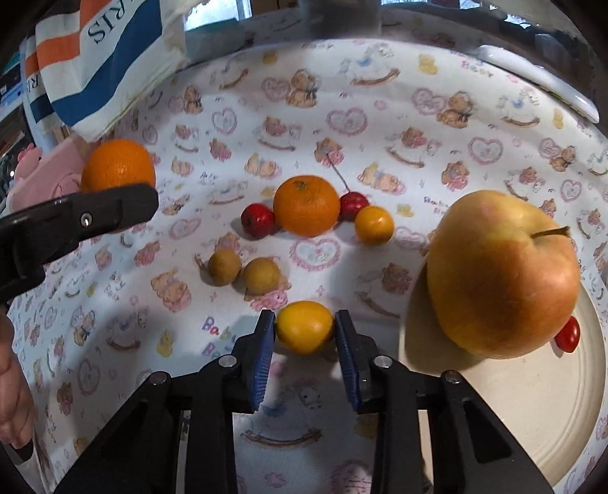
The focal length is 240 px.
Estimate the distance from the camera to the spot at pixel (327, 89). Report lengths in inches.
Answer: 6.6
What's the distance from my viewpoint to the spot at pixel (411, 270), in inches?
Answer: 6.0
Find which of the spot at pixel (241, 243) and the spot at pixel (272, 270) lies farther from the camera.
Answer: spot at pixel (241, 243)
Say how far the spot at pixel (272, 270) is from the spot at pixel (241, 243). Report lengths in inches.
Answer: 2.2
